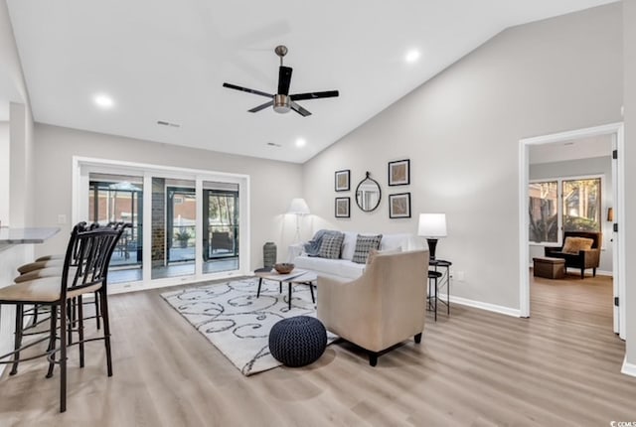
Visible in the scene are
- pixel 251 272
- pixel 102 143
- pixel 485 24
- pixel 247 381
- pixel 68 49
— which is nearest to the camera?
pixel 247 381

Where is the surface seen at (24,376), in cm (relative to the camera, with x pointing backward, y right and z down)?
(-228, -222, 123)

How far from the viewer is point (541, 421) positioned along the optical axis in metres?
1.79

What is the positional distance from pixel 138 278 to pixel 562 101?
255 inches

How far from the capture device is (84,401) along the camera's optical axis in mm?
1983

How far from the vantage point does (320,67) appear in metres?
3.97

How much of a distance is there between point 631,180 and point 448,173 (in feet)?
7.09

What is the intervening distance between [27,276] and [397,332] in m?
2.94

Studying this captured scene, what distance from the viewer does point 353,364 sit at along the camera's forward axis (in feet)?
8.14

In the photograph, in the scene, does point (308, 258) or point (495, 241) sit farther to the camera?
point (308, 258)

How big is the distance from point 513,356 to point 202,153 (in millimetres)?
5452

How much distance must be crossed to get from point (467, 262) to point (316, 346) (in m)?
2.76

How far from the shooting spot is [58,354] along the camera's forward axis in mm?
2658

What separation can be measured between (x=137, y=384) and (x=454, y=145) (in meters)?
4.51

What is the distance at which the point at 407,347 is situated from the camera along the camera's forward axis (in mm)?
2832

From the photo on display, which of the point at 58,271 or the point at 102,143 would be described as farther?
the point at 102,143

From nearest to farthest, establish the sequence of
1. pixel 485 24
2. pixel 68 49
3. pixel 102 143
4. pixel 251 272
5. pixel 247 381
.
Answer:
pixel 247 381, pixel 68 49, pixel 485 24, pixel 102 143, pixel 251 272

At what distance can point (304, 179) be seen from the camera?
7039mm

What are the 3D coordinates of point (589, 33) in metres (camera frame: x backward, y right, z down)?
(-3.26, 2.94, -1.95)

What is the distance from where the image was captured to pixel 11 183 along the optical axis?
320cm

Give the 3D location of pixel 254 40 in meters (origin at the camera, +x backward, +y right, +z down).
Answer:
(-3.35, -0.70, -1.93)

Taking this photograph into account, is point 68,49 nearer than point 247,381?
No

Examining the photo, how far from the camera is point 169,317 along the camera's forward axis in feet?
12.0
